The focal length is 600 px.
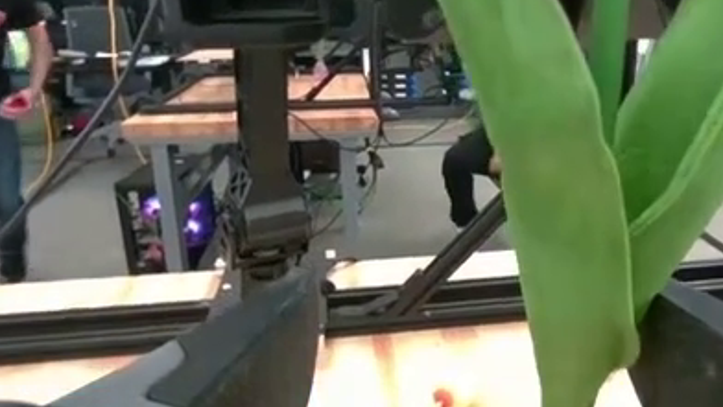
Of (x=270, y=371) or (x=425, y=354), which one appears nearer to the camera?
(x=270, y=371)

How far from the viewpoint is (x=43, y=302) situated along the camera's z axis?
0.750m

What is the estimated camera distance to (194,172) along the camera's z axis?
8.622ft

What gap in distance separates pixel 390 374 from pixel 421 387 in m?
0.036

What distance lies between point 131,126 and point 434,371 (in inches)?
59.18

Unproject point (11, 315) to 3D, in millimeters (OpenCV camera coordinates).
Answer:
(-379, 122, 689)

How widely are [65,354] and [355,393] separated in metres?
0.304

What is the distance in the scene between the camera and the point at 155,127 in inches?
71.79

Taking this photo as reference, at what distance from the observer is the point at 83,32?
13.523 feet

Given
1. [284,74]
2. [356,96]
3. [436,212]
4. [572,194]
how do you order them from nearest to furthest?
[572,194], [284,74], [356,96], [436,212]

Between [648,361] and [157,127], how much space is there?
1866 millimetres

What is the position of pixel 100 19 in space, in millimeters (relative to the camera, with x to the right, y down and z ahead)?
(-1739, -1240, 4131)

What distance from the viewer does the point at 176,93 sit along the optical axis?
2.302 metres

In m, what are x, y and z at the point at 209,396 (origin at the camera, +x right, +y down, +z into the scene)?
(-0.016, 0.020, 0.065)

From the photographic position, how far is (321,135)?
73.31 inches

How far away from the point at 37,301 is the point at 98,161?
4.022 meters

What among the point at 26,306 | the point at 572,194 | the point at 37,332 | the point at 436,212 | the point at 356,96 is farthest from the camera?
the point at 436,212

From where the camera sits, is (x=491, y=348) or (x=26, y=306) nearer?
(x=491, y=348)

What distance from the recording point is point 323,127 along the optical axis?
6.074 ft

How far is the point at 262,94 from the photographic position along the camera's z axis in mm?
558

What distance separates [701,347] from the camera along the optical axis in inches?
2.96

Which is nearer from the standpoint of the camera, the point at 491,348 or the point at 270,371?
the point at 270,371

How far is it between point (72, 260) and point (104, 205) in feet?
2.455
